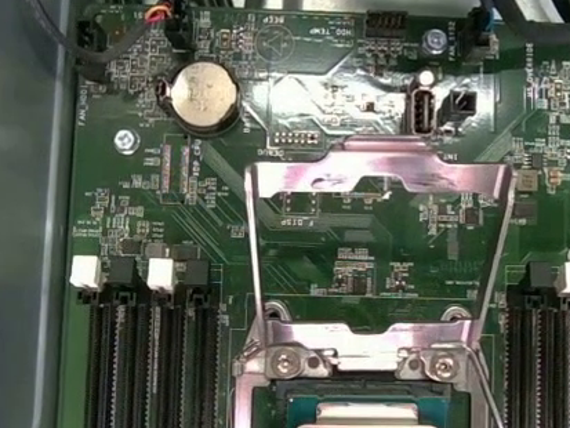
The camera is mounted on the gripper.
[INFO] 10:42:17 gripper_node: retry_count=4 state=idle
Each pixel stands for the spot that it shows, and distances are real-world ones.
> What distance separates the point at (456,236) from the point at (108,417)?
roughly 116 millimeters
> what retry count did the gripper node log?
4
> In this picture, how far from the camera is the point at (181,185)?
roughly 171 millimeters
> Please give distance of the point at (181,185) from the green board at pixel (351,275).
roughly 58 millimeters
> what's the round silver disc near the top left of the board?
A coin cell battery
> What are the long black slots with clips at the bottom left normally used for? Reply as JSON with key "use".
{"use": "holding memory modules"}
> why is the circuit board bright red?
It isn't, it's green
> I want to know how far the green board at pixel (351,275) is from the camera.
roughly 165 millimeters
